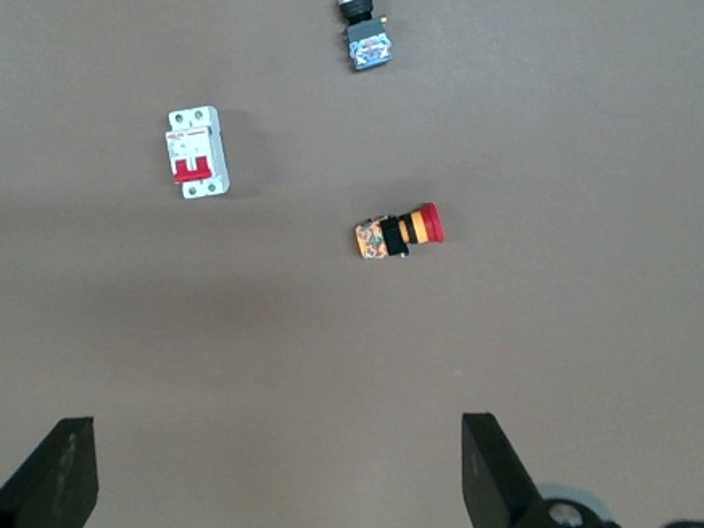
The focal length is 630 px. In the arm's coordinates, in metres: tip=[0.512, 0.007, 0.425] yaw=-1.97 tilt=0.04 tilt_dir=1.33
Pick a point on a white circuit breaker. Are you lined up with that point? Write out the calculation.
White circuit breaker: at (192, 139)
Going straight down, the gripper lands at: (321, 206)
Error right in the picture ≈ -0.105 m
Error up in the picture ≈ 0.066 m
Picture right, in the arm's axes = (cos(yaw), sin(yaw)) = (cos(-1.97), sin(-1.97)) = (-0.389, -0.921)
Picture up, in the arm's axes = (-sin(yaw), cos(yaw)) = (0.921, -0.389)
Move = error right × picture right + error up × picture up = -0.105 × (-0.389, -0.921) + 0.066 × (0.921, -0.389) = (0.102, 0.071) m
New position = tip + move = (0.512, 0.007) + (0.102, 0.071) = (0.614, 0.078) m
Distance to move = √(0.102² + 0.071²) = 0.124 m
Lined up (within 0.02 m)? 0.124 ≥ 0.02, so no
